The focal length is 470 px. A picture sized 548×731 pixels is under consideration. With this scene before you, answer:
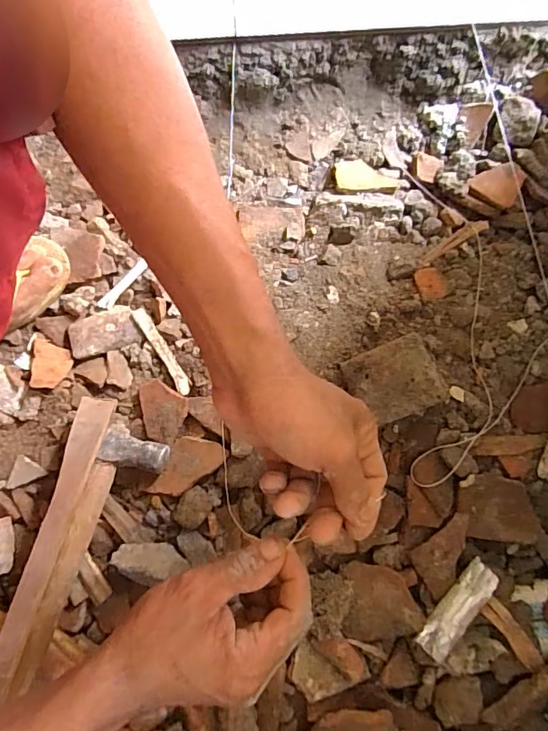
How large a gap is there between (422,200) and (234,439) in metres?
0.370

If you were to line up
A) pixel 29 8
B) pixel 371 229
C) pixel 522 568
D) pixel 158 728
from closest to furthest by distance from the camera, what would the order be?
pixel 29 8 → pixel 158 728 → pixel 522 568 → pixel 371 229

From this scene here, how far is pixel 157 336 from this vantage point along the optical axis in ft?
1.741

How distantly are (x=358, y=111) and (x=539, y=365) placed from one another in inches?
15.72

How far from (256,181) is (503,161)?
317 mm

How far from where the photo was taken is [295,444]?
25.1 centimetres

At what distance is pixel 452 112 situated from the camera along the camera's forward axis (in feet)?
1.998

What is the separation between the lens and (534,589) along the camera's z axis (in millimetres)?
498

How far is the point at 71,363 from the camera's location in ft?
1.728

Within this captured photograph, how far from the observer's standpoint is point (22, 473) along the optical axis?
0.500 metres

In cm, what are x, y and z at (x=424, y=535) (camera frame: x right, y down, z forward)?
(15.0, 16.6, 48.2)

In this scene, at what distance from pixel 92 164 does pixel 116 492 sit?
362mm

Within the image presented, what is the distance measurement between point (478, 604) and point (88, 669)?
0.351m

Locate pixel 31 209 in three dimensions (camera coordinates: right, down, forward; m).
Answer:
(-0.147, -0.096, 0.282)

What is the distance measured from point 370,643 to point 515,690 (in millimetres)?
135

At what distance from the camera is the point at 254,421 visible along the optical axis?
0.837ft

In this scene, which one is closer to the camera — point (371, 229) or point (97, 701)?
point (97, 701)

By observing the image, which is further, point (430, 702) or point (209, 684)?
point (430, 702)

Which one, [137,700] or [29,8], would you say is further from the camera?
[137,700]

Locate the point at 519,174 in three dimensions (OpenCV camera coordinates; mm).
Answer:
(304, -238, 575)

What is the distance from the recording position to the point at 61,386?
0.518 meters

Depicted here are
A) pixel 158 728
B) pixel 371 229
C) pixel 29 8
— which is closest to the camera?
pixel 29 8

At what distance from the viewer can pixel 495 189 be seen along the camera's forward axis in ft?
1.838
